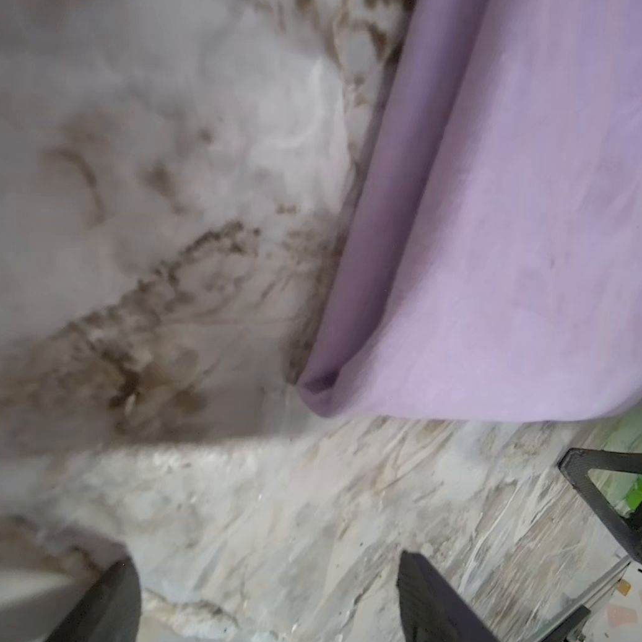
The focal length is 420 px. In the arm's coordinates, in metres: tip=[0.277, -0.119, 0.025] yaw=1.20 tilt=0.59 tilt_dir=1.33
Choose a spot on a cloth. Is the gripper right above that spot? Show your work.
Cloth: at (602, 90)
Spot straight below the gripper: (222, 530)
Gap right in the image ≈ 0.090 m
Gap up in the image ≈ 0.097 m
Image right, in the arm's axes = (cos(yaw), sin(yaw)) = (cos(1.20), sin(1.20)) = (0.362, 0.932)
Image up, in the arm's axes = (-sin(yaw), cos(yaw)) = (-0.932, 0.362)
Move = gap right × image right + gap up × image up = 0.090 × (0.362, 0.932) + 0.097 × (-0.932, 0.362) = (-0.058, 0.119) m
New position = tip + move = (0.277, -0.119) + (-0.058, 0.119) = (0.219, 0.000) m
Length of the move = √((-0.058)² + 0.119²) = 0.132 m
Lined up (within 0.02 m)? 0.132 ≥ 0.02, so no
